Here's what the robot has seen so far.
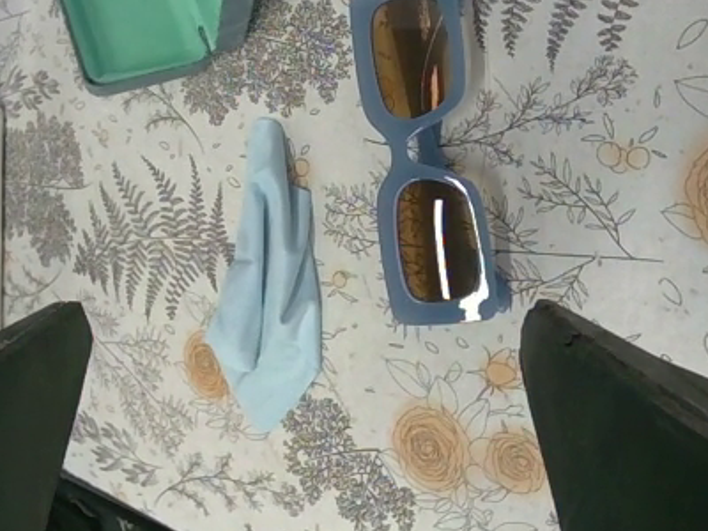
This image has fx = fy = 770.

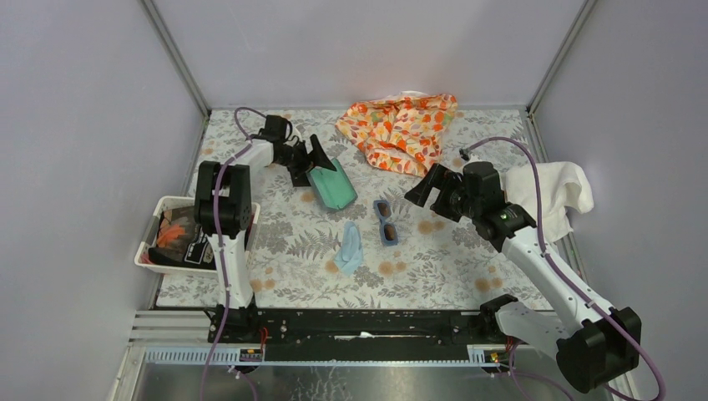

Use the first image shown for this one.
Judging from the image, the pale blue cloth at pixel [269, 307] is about 0.168 meters long.
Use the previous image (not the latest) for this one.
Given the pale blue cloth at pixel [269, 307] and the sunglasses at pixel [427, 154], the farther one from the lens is the pale blue cloth.
